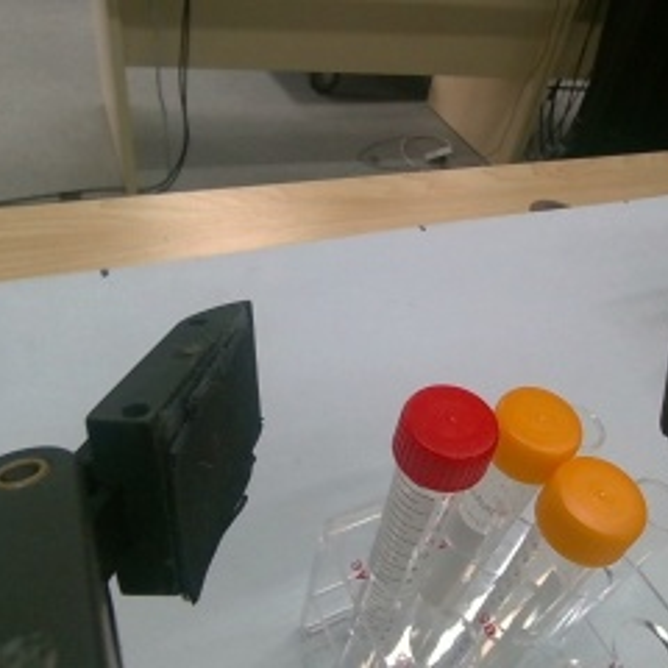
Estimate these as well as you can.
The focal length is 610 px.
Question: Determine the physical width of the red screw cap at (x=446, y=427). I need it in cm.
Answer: 1.9

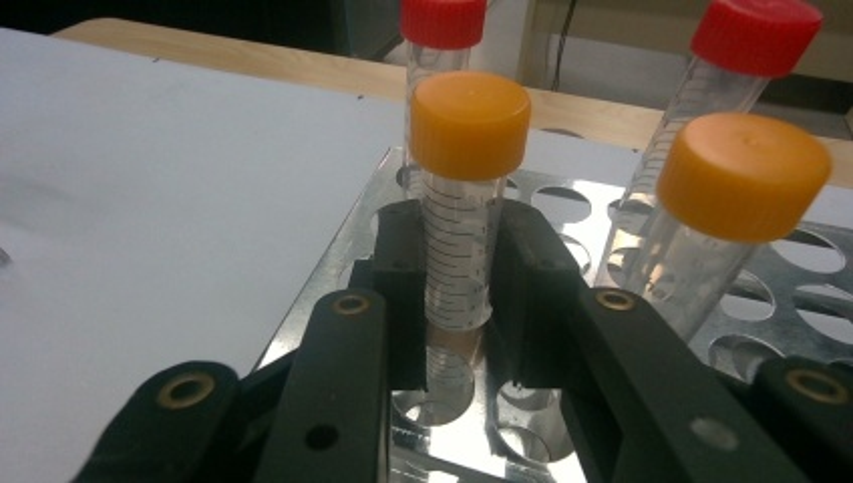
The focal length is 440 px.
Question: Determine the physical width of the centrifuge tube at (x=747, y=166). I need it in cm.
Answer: 1.8

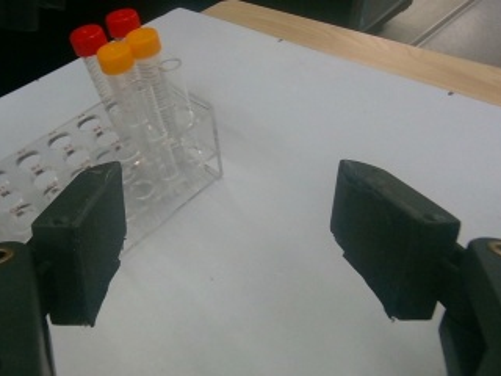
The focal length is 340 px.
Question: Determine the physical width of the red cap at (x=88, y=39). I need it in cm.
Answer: 2.1

